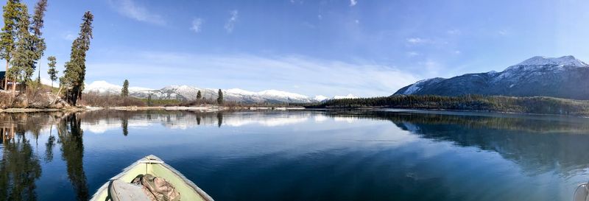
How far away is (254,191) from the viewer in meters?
13.5

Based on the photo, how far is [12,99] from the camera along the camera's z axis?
6197 cm

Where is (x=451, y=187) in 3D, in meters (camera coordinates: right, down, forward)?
(7.93, 4.38, 15.36)

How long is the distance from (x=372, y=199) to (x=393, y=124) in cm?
4388

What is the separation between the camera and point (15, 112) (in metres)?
60.0

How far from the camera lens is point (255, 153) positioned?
2292cm

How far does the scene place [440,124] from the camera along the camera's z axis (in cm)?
5922

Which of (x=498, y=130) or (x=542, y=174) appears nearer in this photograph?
(x=542, y=174)

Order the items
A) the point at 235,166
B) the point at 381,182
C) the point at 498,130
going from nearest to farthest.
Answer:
the point at 381,182, the point at 235,166, the point at 498,130

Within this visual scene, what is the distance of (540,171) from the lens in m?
19.4

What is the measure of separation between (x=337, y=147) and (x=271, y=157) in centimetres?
765

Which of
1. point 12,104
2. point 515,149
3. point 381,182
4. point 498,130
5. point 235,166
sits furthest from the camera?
point 12,104

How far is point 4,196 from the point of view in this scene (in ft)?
38.1

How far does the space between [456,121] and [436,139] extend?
3840cm

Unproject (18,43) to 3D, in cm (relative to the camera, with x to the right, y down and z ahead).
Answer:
(-5611, -1169, 6194)

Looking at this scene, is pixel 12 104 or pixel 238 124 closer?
pixel 238 124

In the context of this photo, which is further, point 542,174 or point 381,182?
point 542,174

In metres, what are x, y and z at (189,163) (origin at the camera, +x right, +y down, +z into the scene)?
(-6.57, 3.96, 19.05)

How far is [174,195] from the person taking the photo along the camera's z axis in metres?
11.0

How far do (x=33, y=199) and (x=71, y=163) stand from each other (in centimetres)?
726

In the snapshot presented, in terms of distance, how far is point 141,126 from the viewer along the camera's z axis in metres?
43.5

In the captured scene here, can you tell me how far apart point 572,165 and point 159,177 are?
2721cm

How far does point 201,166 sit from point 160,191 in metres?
7.50
